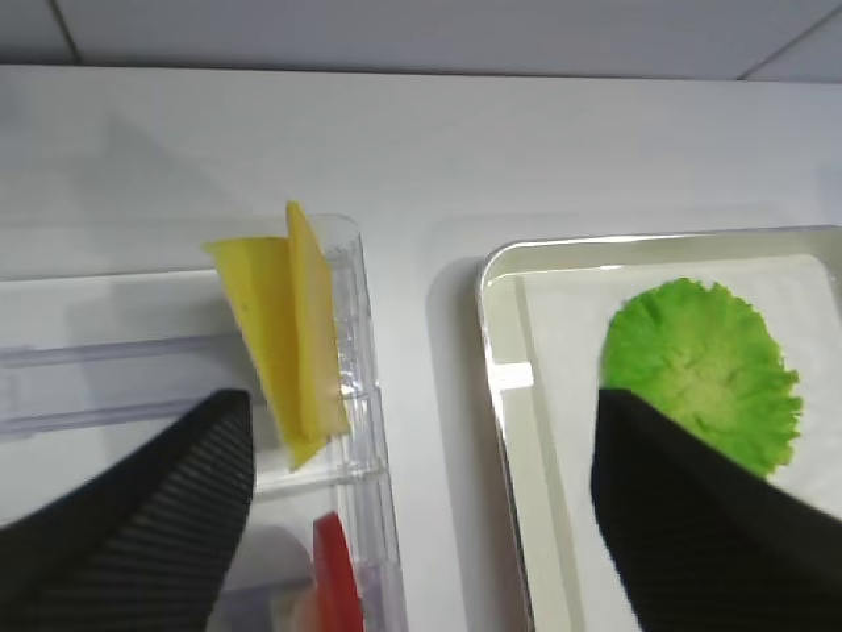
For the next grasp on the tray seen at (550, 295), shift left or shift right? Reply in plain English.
Aligning the TCP with the tray seen at (550, 295) requires a shift to the right.
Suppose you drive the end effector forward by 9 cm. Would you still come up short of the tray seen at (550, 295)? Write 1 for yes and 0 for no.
1
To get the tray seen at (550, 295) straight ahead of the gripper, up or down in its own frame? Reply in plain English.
In the tool frame, pointing straight at the tray seen at (550, 295) requires the gripper to move down.
